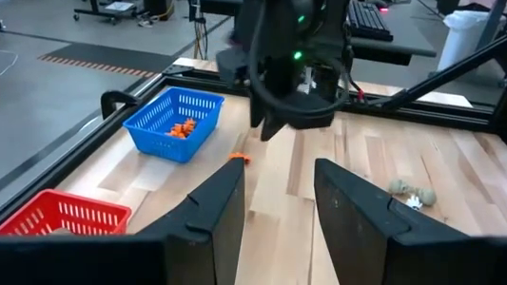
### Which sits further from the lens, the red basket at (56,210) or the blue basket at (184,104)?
the blue basket

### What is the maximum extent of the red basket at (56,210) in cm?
approximately 11.7cm

